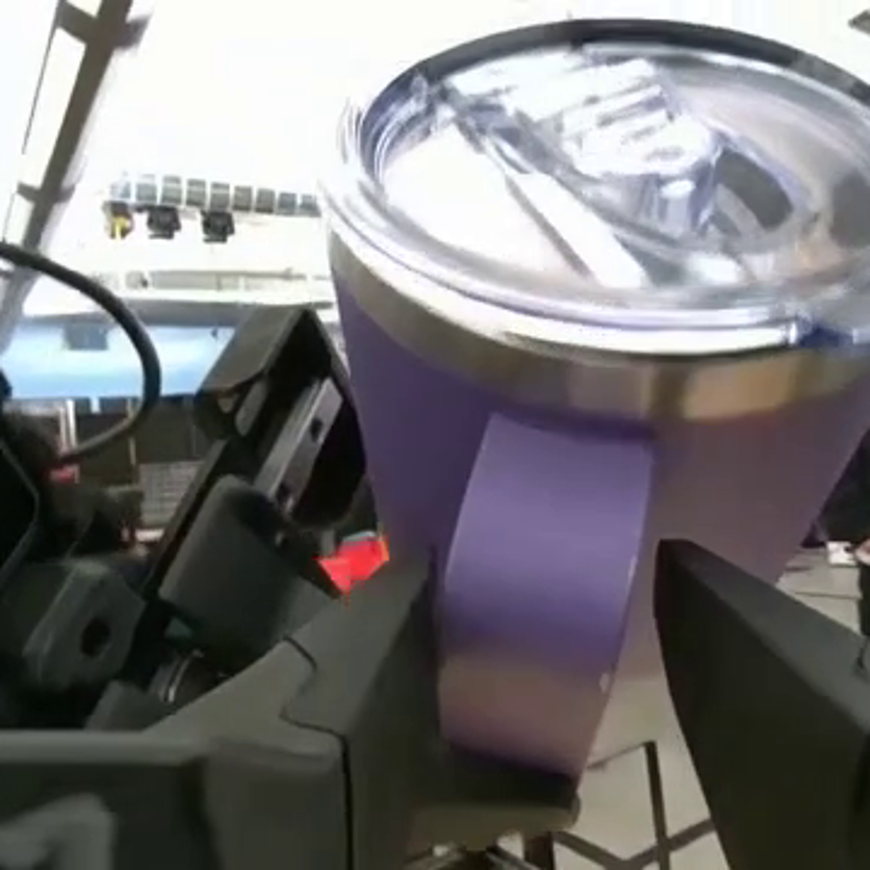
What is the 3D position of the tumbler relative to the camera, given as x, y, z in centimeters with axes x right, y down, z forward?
(2.4, -3.1, 10.3)

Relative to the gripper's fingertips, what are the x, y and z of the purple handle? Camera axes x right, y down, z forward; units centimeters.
(-0.2, -0.4, -2.1)

